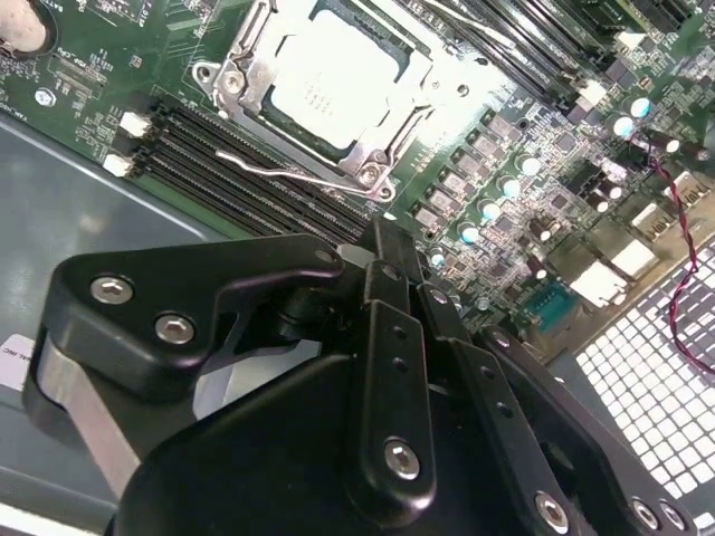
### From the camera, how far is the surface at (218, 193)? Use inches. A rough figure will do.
It's roughly 8 inches from the lens.

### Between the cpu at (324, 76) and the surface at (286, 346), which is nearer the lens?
Pretty sure it's the surface at (286, 346).

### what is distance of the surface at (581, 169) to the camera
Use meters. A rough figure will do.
I'd estimate 0.21 meters.

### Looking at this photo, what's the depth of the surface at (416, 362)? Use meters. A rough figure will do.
Maybe 0.09 meters.

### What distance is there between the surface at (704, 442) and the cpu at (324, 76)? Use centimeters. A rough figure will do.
My estimate is 20 centimeters.

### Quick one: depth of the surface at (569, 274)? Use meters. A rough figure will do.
The camera is 0.21 meters from the surface at (569, 274).

